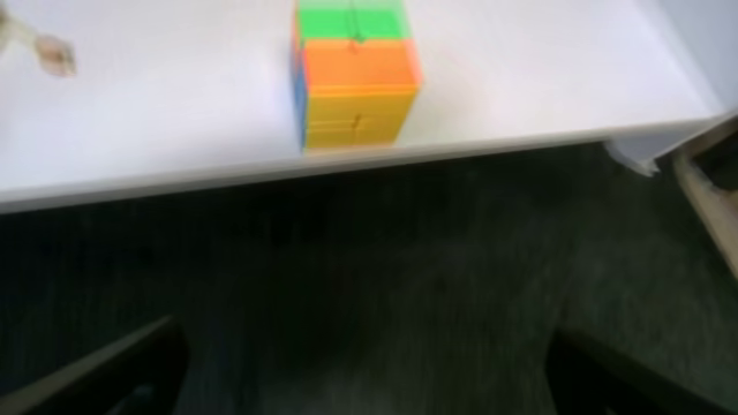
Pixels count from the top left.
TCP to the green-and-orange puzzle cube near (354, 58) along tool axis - 10.8 cm
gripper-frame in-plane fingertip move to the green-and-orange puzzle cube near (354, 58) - left by 0.8 cm; up by 5.4 cm
